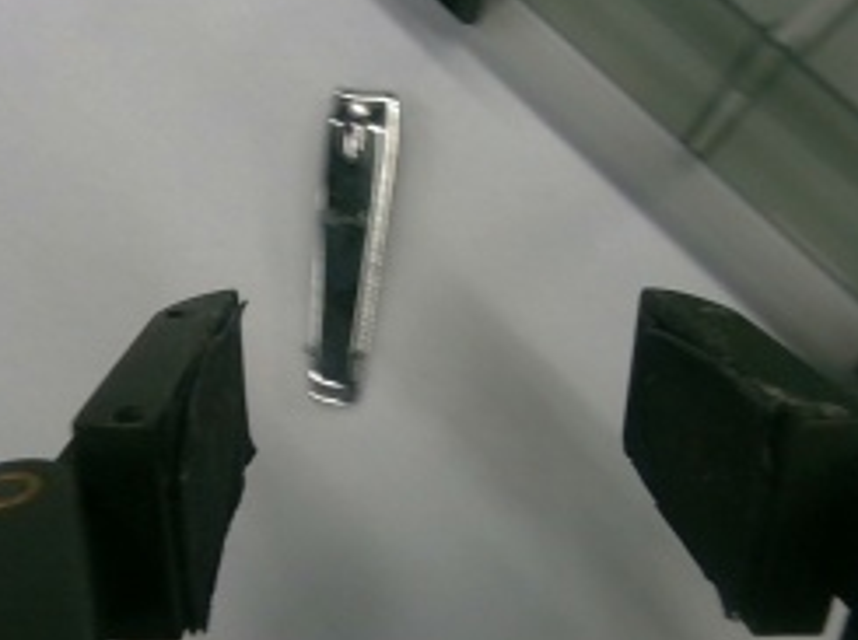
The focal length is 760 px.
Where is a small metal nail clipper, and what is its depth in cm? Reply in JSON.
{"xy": [351, 250], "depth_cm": 13.6}
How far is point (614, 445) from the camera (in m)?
0.14
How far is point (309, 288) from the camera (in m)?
0.14
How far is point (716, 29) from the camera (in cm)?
10.4
